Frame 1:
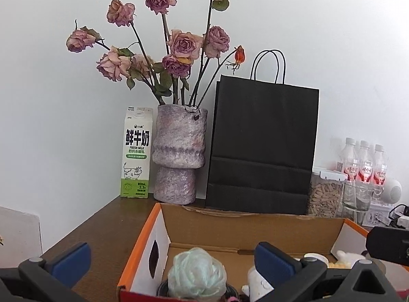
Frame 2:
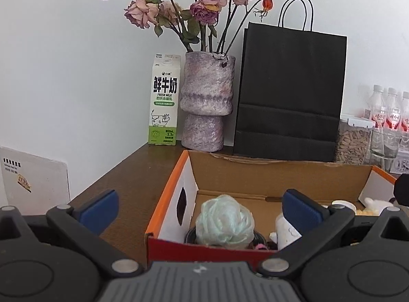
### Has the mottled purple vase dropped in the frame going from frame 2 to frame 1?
yes

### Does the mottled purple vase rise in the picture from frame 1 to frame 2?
yes

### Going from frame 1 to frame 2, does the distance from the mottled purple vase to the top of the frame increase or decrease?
decrease

